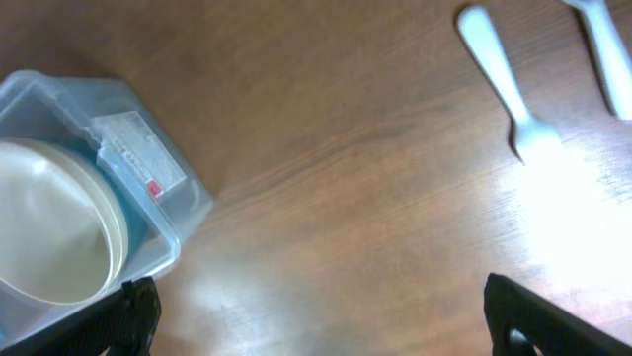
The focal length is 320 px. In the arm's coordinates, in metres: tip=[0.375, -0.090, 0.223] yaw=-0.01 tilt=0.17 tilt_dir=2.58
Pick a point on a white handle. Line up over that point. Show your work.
White handle: at (477, 30)
Spot straight below the gripper: (349, 134)
Offset right in the image ≈ 0.101 m
Offset up in the image ≈ 0.091 m
Image right, in the arm's axes = (cos(yaw), sin(yaw)) = (cos(-0.01), sin(-0.01)) = (1.000, -0.010)
Image up, in the arm's axes = (-sin(yaw), cos(yaw)) = (0.010, 1.000)
Move = offset right × image right + offset up × image up = 0.101 × (1.000, -0.010) + 0.091 × (0.010, 1.000) = (0.102, 0.090) m
Goal = tip + move = (0.375, -0.090) + (0.102, 0.090) = (0.477, 0.000) m
Distance to move = √(0.102² + 0.090²) = 0.136 m
Already lined up (within 0.02 m)? 0.136 ≥ 0.02, so no
